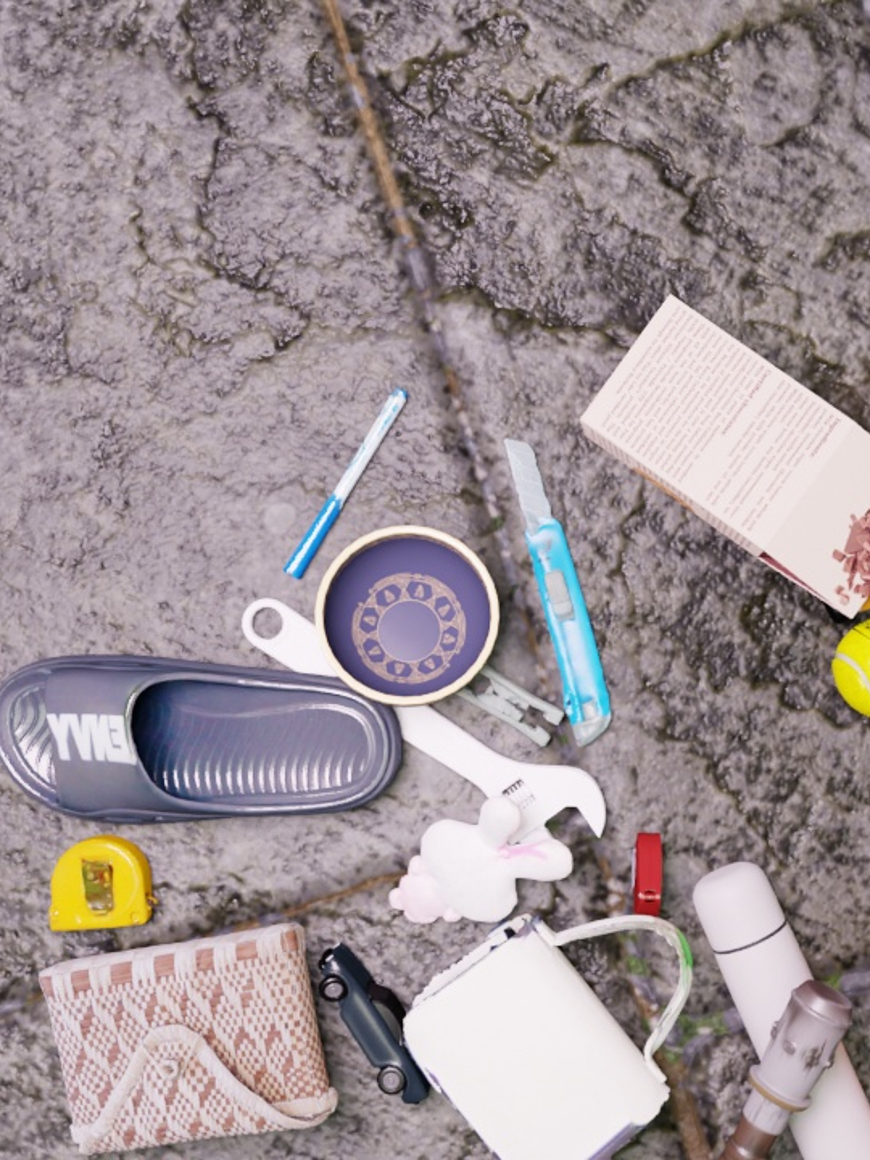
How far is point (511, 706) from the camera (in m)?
0.949
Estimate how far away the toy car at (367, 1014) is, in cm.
94.8
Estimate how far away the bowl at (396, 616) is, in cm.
93.6
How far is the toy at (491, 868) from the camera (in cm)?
94.4
